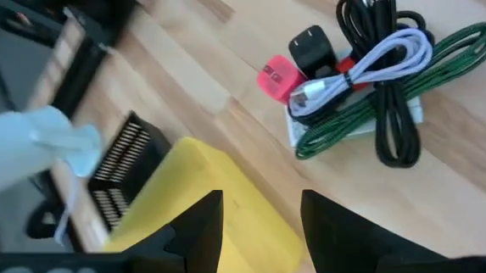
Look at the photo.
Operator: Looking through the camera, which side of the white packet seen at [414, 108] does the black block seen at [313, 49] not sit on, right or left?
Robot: right
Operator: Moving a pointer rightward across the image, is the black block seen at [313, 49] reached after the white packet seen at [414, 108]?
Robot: no
